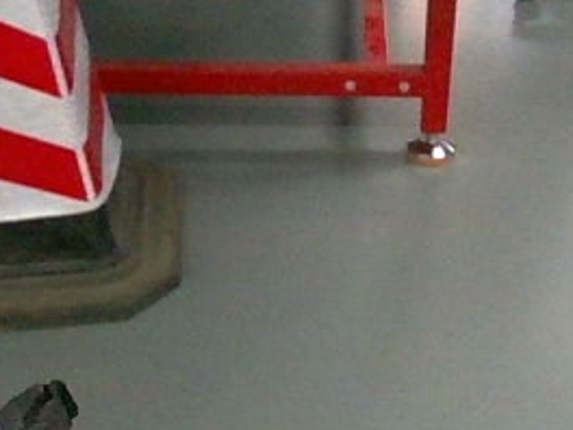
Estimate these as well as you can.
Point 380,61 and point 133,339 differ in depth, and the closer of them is point 133,339.
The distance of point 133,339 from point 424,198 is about 0.48 m.
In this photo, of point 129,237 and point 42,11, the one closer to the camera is point 42,11.
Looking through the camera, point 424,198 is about 1.26 m away.
